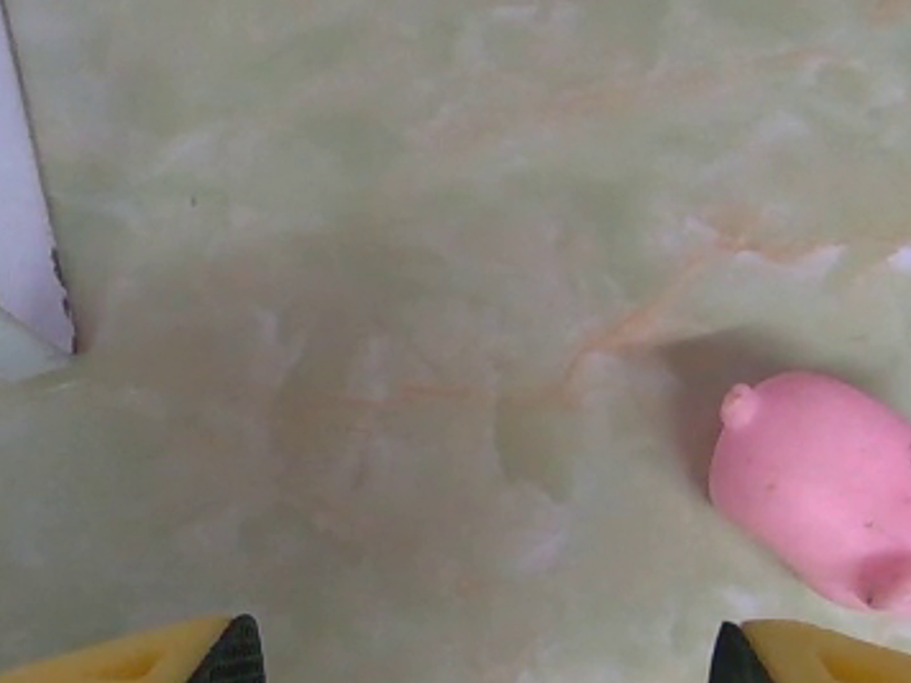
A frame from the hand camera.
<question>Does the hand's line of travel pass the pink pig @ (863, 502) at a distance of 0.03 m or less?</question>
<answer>No.</answer>
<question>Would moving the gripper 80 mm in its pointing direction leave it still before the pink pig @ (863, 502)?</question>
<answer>No.</answer>
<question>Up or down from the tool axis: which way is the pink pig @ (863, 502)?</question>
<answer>Down.</answer>
